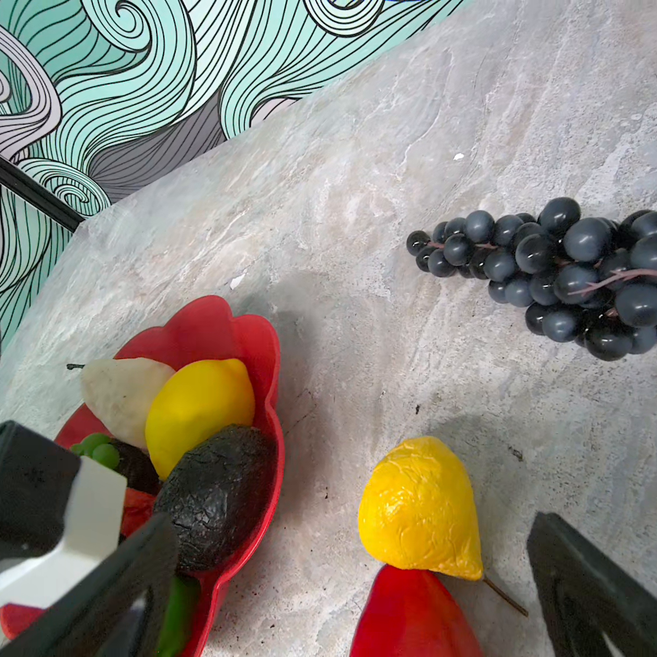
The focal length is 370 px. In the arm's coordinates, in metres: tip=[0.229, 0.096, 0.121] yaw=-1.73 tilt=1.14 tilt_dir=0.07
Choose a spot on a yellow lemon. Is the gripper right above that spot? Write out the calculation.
Yellow lemon: pixel (418, 518)
Where the gripper would land: (435, 560)
Gap right in the image ≈ -0.002 m
Gap up in the image ≈ 0.014 m
Image right, in the arm's axes = (cos(yaw), sin(yaw)) = (cos(-1.73), sin(-1.73)) = (-0.159, -0.987)
Image up, in the arm's axes = (-sin(yaw), cos(yaw)) = (0.987, -0.159)
Move = gap right · image right + gap up · image up = -0.002 · (-0.159, -0.987) + 0.014 · (0.987, -0.159) = (0.014, 0.000) m
Target = tip + move = (0.229, 0.096) + (0.014, 0.000) = (0.243, 0.096) m
Distance to move = √(0.014² + 0.000²) = 0.014 m
Lined up (within 0.02 m)? 0.014 < 0.02, so yes
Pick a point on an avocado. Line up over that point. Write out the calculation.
Avocado: pixel (213, 498)
Where the gripper would land: (435, 560)
Gap right in the image ≈ -0.115 m
Gap up in the image ≈ 0.032 m
Image right, in the arm's axes = (cos(yaw), sin(yaw)) = (cos(-1.73), sin(-1.73)) = (-0.159, -0.987)
Image up, in the arm's axes = (-sin(yaw), cos(yaw)) = (0.987, -0.159)
Move = gap right · image right + gap up · image up = -0.115 · (-0.159, -0.987) + 0.032 · (0.987, -0.159) = (0.050, 0.108) m
Target = tip + move = (0.229, 0.096) + (0.050, 0.108) = (0.279, 0.204) m
Distance to move = √(0.050² + 0.108²) = 0.119 m
Lined up already (within 0.02 m)? 0.119 ≥ 0.02, so no
